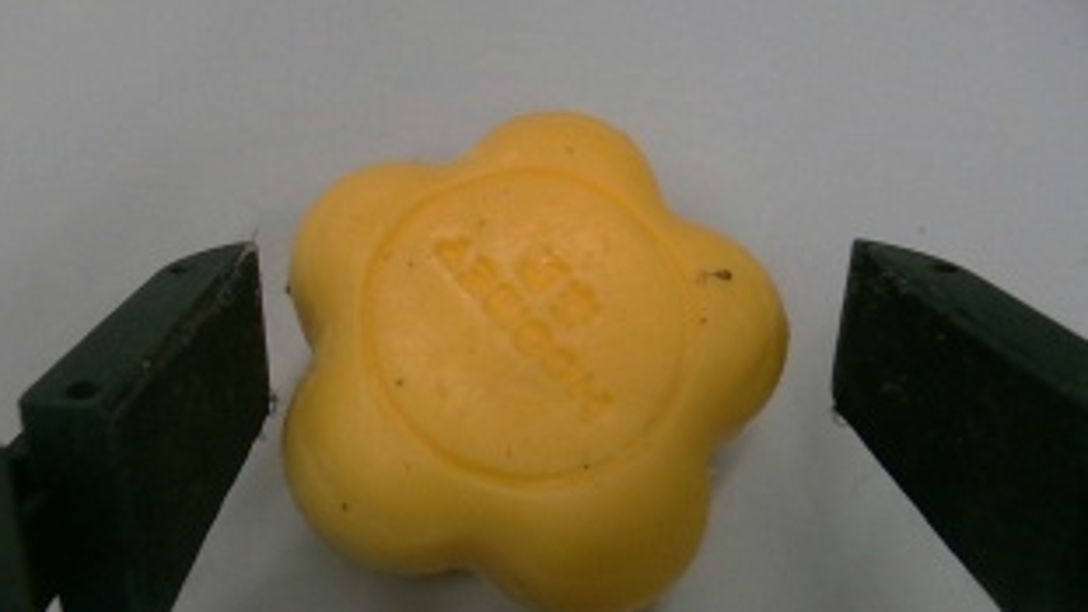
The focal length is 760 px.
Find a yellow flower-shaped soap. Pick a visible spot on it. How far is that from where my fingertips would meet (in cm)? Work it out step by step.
Where the fingertips would meet: pixel (537, 292), depth ≈ 11.4 cm
Yellow flower-shaped soap: pixel (533, 358), depth ≈ 8.5 cm
Forward = object depth - fingertip depth = 8.5 - 11.4 = -2.9 cm
Right of the fingertips ≈ -0.3 cm
Down from the fingertips ≈ 0.6 cm
Total distance = √(forward² + right² + down²) = √((-2.9)² + (-0.3)² + 0.6²) = 3.0 cm
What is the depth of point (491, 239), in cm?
9.1
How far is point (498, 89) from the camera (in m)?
0.144
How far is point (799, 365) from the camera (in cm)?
12.3
